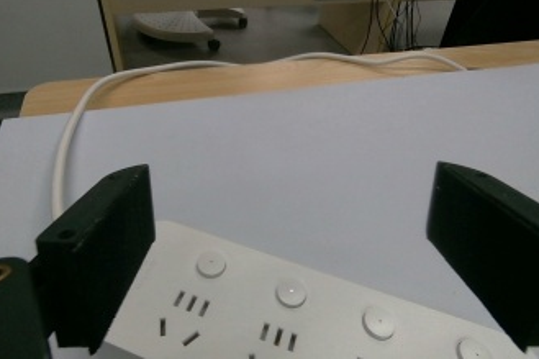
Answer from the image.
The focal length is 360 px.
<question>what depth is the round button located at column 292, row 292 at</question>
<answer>0.169 m.</answer>
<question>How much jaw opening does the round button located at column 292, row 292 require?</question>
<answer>0.013 m.</answer>
